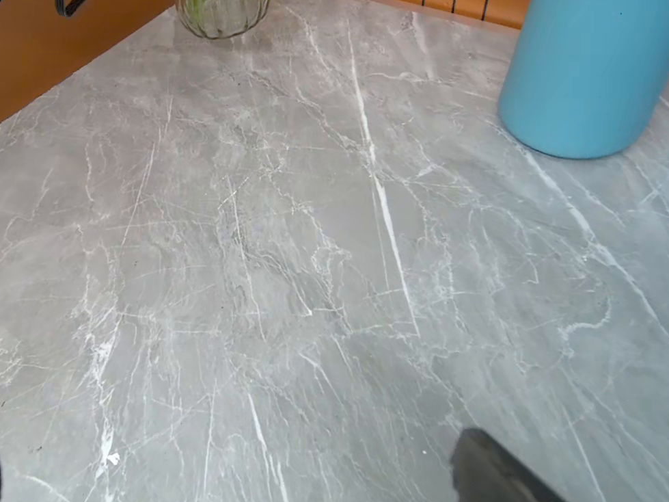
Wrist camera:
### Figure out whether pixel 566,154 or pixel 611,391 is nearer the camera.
pixel 611,391

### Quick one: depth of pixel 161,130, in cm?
44 cm

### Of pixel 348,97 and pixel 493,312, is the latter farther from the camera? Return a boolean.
false

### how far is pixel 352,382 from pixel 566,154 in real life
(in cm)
24 cm

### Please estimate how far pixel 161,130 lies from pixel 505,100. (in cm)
32 cm

